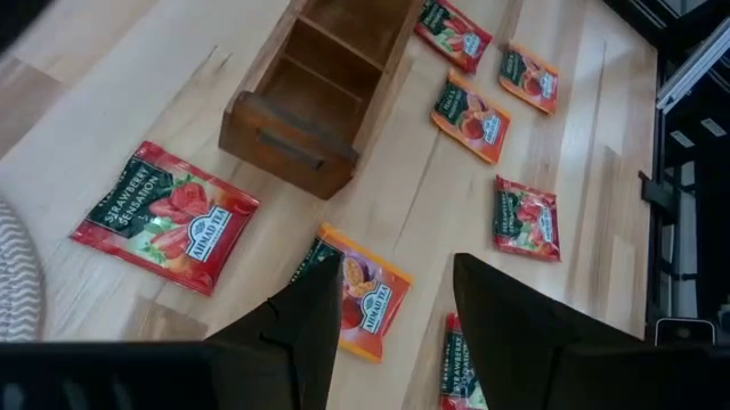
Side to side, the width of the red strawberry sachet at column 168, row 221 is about 70 mm.
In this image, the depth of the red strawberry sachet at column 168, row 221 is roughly 206 mm.
